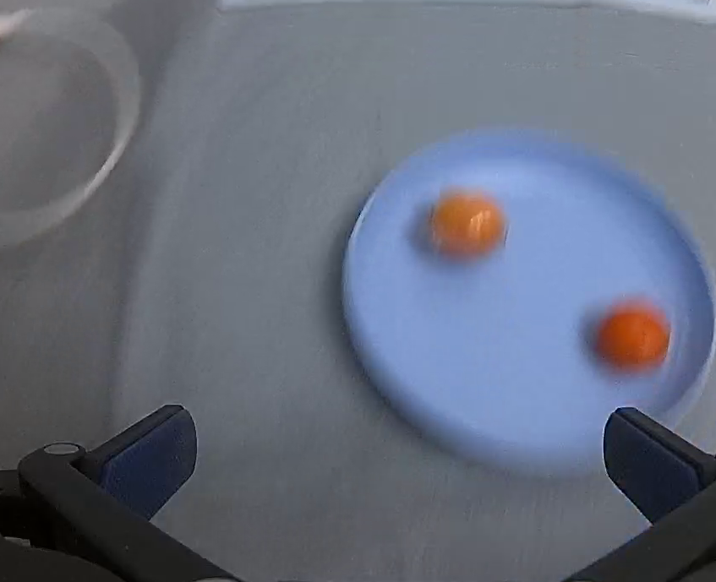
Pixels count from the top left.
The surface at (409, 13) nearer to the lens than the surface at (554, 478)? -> Nope.
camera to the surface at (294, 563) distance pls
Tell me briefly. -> Somewhere near 0.265 metres.
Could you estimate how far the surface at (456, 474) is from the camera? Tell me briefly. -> The depth is 0.284 metres.
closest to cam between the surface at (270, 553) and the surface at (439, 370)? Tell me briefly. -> the surface at (270, 553)
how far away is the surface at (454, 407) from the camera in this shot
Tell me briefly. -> About 0.296 metres from the camera.
